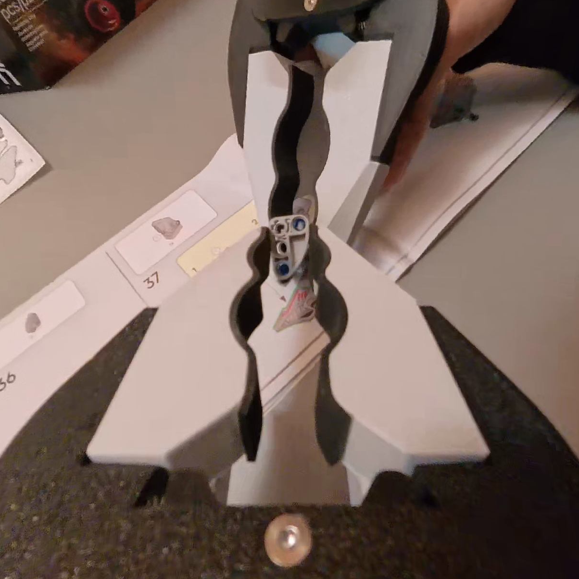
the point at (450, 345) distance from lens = 8.6 cm
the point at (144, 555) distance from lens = 5.0 cm
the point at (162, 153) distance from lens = 23.7 cm
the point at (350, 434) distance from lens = 7.0 cm
